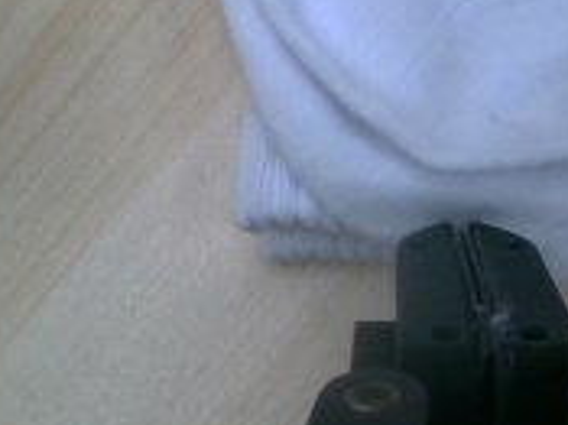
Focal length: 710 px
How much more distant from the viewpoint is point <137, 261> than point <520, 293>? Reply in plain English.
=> The difference in camera distance, point <137, 261> minus point <520, 293>, is 5.3 cm.
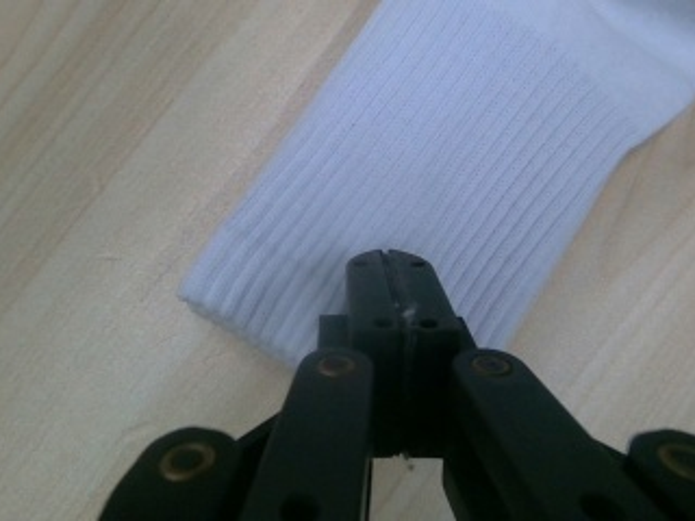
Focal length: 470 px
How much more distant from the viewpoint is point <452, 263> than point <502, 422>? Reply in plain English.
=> The difference in camera distance, point <452, 263> minus point <502, 422>, is 7.6 cm.
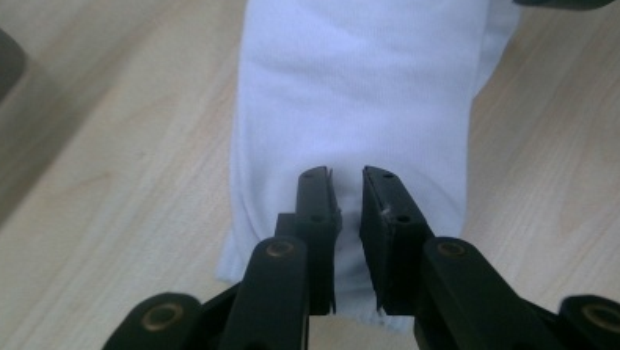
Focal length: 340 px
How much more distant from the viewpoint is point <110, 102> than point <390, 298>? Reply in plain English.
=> The difference in camera distance, point <110, 102> minus point <390, 298>, is 6.5 cm.
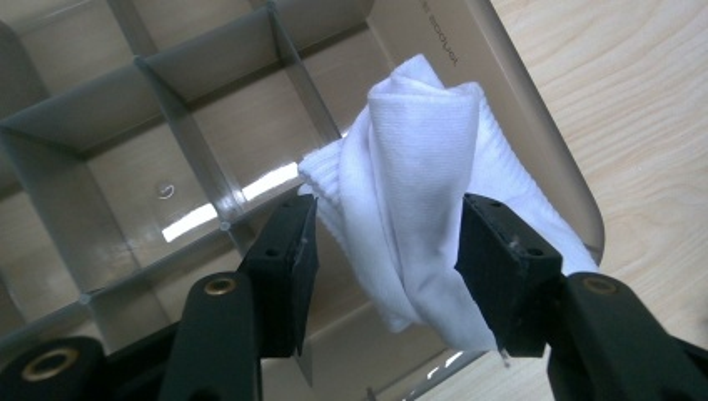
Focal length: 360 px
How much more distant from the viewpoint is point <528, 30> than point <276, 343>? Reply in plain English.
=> The difference in camera distance, point <528, 30> minus point <276, 343>, is 14.8 cm.
